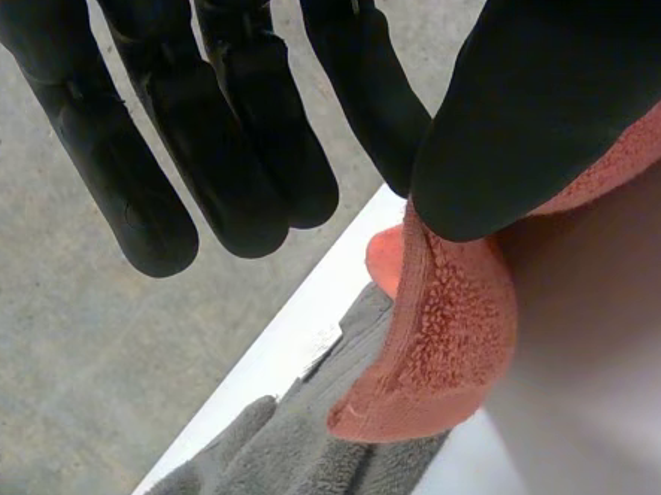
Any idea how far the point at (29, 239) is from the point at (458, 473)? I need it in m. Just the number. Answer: 0.498
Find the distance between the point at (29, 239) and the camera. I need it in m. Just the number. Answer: 0.583
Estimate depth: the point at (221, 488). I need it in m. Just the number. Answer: 0.331
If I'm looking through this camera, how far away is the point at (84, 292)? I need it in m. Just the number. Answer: 0.602
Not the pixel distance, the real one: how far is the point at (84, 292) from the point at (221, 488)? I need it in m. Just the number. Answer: 0.346
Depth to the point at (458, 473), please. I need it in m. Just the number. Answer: 0.259
